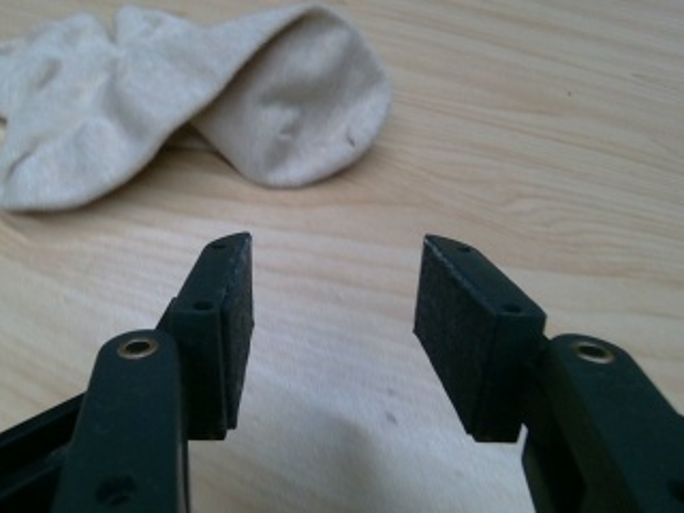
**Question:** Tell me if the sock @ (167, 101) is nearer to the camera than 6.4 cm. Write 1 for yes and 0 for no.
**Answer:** 0

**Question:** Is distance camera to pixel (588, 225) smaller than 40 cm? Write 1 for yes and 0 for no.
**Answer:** 1

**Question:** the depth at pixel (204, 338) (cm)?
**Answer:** 7.1 cm

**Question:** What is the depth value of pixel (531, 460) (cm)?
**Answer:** 7.3 cm

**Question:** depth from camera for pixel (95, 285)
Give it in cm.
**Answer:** 14.4 cm

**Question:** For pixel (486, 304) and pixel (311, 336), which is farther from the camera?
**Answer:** pixel (311, 336)

